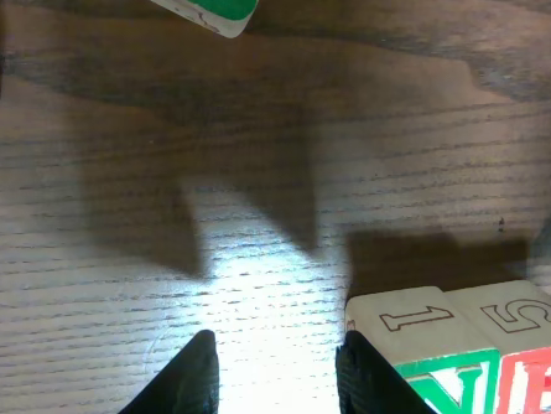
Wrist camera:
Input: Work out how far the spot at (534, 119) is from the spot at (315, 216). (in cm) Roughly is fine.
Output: 7 cm.
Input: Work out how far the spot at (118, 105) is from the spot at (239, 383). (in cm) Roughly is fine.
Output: 9 cm.
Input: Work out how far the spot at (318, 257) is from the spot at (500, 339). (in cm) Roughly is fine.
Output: 5 cm.
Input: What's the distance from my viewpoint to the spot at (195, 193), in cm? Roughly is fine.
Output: 10 cm.
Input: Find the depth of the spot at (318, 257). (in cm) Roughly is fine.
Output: 11 cm.
